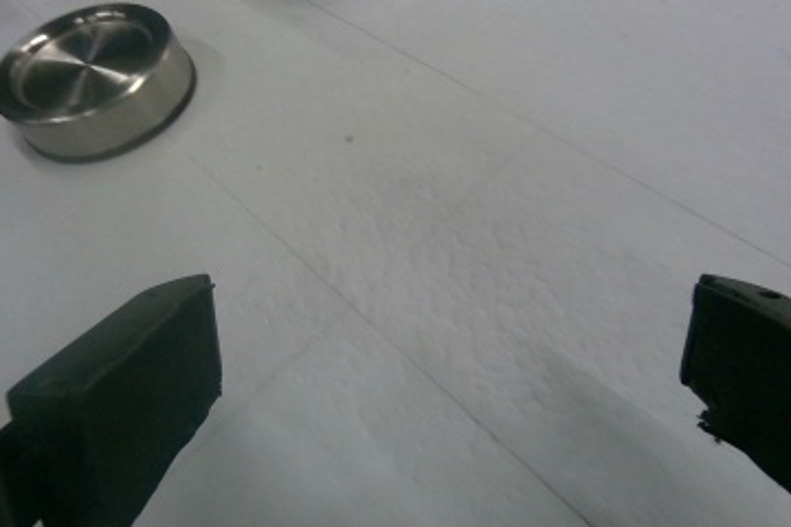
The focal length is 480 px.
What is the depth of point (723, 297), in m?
0.078
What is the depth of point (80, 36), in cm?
19.5
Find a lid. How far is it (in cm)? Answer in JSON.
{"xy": [93, 75], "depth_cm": 18.2}
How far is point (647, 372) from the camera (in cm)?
12.8
